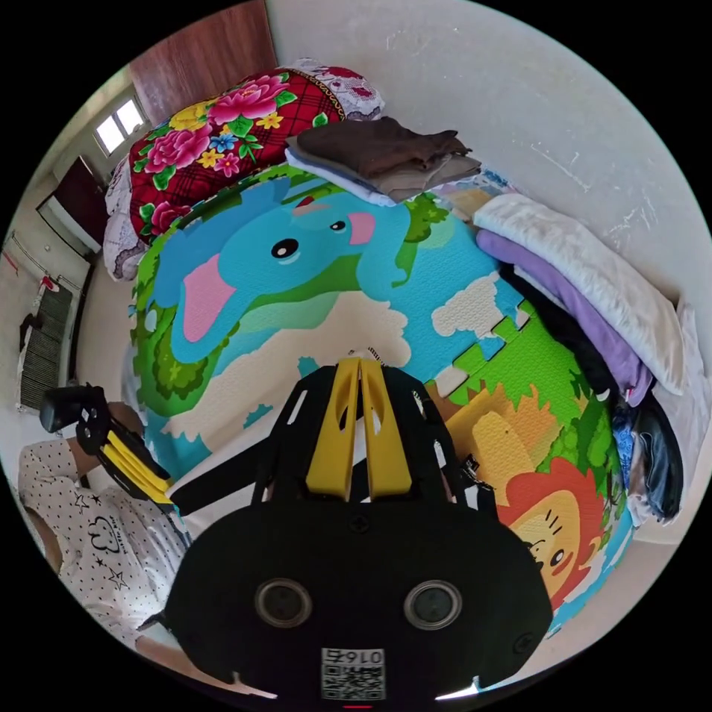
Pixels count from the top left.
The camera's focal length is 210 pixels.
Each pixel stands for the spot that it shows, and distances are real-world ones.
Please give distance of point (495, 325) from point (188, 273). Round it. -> 54 cm
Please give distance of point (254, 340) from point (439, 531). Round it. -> 28 cm
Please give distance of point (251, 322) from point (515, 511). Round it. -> 43 cm
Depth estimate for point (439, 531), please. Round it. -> 4 cm
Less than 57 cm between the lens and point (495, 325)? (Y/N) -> Y
